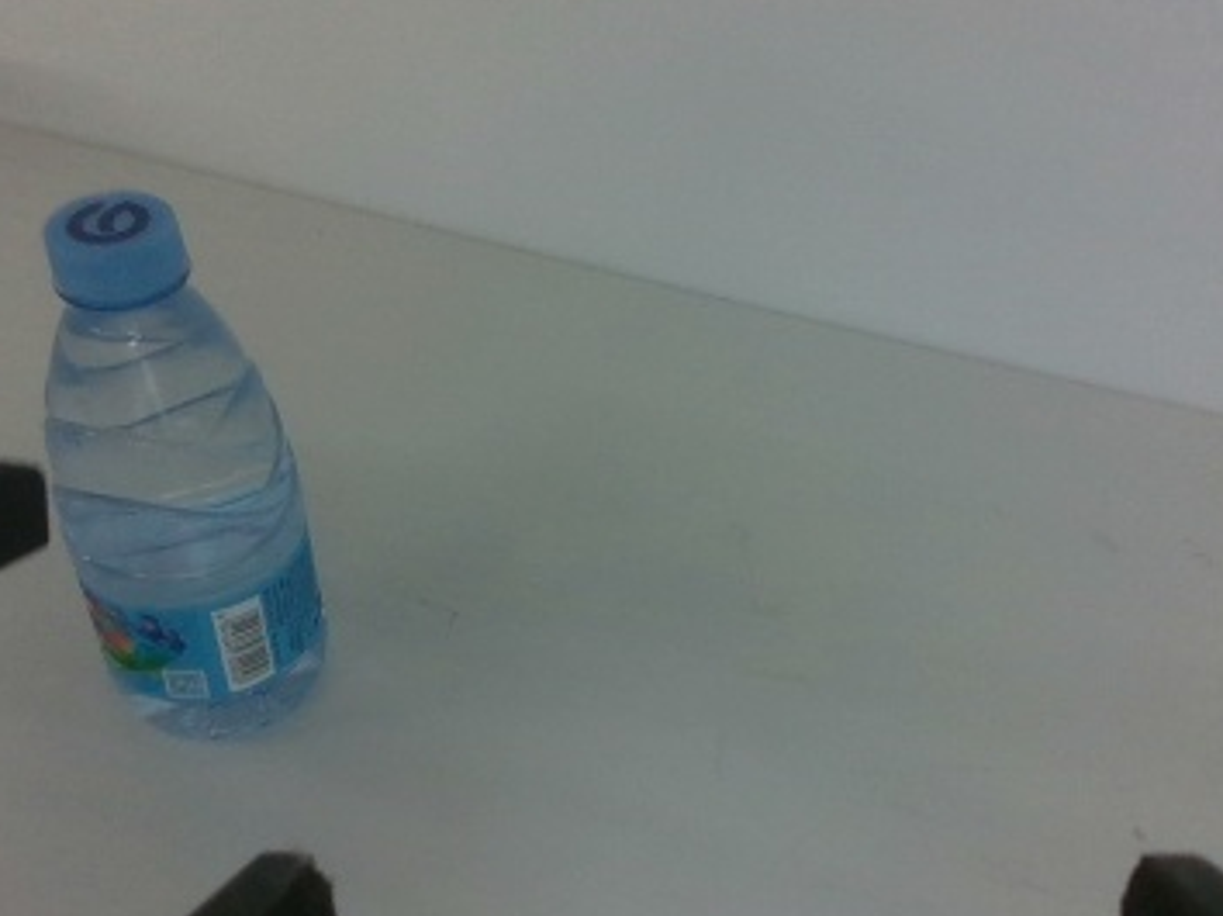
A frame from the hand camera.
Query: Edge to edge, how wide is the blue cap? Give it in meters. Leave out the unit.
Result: 0.029
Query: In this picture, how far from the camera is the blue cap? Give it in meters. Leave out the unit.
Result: 0.373
